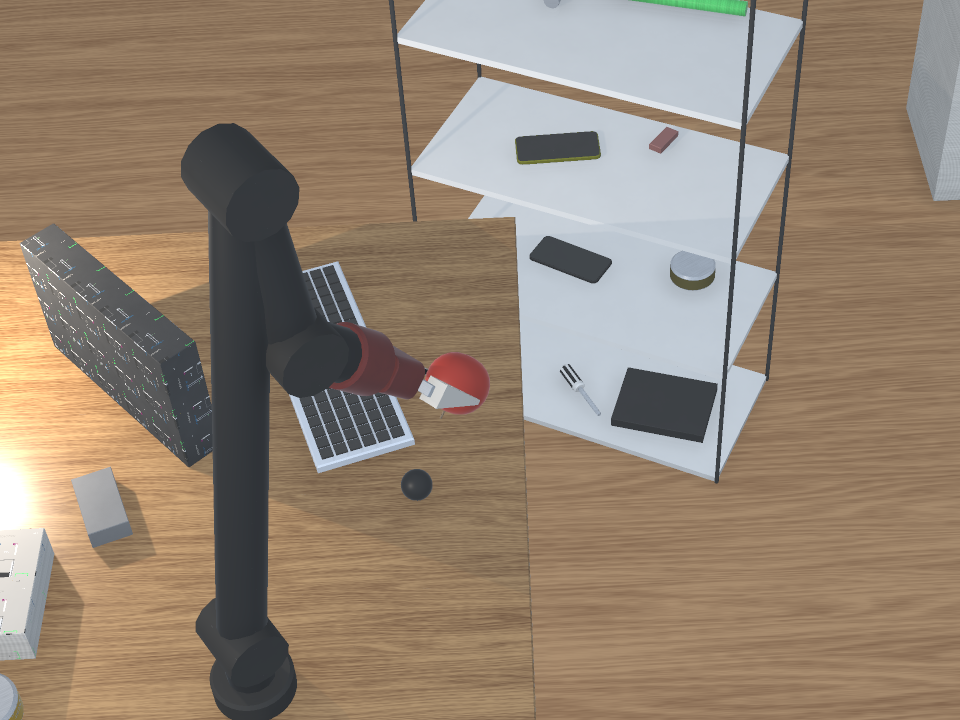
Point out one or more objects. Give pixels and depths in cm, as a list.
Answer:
- ball (416, 484): 211.1 cm

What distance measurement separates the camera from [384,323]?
2355 mm

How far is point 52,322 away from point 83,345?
8.0 centimetres

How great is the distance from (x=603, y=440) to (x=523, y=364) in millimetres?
261

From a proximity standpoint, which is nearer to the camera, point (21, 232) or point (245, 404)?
point (245, 404)

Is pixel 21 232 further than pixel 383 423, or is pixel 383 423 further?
pixel 21 232

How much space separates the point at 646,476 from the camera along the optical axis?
3294 millimetres

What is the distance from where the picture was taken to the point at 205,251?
97.43 inches

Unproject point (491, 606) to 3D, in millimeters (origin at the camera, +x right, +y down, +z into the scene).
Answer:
(14, 292, 2023)

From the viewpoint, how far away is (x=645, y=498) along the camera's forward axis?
3.26m

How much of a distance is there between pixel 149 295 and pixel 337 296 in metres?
0.27

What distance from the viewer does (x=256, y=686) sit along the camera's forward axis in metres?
1.91

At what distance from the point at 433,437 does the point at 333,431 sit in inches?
5.09

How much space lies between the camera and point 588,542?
3193 millimetres

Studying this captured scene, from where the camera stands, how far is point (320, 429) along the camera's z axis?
220.6 centimetres

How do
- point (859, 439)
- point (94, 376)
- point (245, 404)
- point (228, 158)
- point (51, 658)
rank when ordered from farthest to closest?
point (859, 439) > point (94, 376) > point (51, 658) > point (245, 404) > point (228, 158)

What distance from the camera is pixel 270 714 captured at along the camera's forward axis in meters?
1.92

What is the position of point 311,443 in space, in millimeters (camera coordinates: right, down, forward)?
(-217, 107, 2194)
